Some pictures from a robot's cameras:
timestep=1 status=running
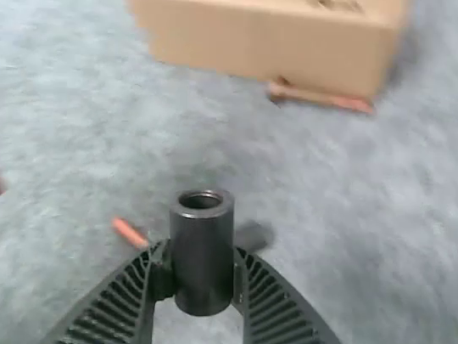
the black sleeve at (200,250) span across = 1.8cm
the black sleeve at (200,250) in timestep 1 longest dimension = 3.6cm
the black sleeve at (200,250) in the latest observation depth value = 10.1cm
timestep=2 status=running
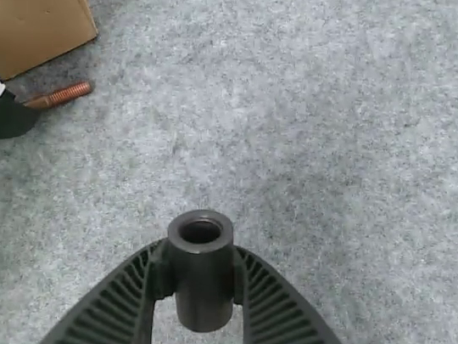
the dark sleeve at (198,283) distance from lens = 11.9cm
